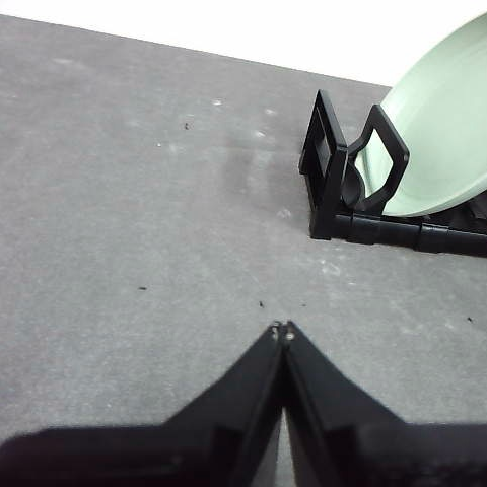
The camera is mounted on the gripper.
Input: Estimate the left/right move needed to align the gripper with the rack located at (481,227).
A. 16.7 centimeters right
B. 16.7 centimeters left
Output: A
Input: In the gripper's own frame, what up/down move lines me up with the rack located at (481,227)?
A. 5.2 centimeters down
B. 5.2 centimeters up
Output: A
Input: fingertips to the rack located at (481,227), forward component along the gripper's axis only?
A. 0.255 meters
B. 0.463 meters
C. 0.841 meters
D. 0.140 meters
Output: A
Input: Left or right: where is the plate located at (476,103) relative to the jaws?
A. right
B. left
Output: A
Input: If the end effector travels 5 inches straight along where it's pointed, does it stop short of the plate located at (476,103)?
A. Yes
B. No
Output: A
